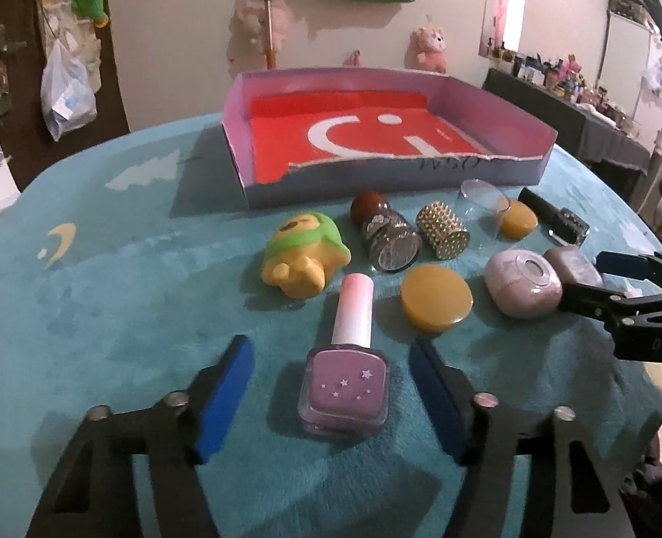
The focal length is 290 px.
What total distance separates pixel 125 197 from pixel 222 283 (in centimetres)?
16.6

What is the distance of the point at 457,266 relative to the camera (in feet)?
0.561

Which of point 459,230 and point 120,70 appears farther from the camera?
point 120,70

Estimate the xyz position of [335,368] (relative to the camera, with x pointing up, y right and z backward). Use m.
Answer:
(-0.038, 0.002, -0.107)

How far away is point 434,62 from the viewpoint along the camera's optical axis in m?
1.019

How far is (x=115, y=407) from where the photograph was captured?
101 millimetres

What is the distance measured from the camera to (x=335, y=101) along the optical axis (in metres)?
0.340

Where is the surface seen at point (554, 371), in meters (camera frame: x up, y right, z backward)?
(-0.057, 0.124, -0.119)

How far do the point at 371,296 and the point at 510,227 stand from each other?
0.425 feet

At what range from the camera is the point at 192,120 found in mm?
359

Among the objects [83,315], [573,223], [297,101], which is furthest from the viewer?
[297,101]

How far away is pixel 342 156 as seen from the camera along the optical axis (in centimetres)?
26.2

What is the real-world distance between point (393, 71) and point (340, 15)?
3.146 feet

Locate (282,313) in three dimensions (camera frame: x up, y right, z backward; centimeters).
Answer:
(-2.3, -2.5, -14.5)

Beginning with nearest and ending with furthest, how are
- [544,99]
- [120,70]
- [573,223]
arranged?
1. [573,223]
2. [120,70]
3. [544,99]

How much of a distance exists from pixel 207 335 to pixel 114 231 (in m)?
0.140

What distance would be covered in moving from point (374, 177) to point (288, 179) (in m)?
0.061

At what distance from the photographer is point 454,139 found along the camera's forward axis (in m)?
0.310

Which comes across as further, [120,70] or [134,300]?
[120,70]

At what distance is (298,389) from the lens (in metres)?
0.119

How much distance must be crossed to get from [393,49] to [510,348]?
1.393 meters

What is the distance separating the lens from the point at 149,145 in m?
0.304

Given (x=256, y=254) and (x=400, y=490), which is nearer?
(x=400, y=490)
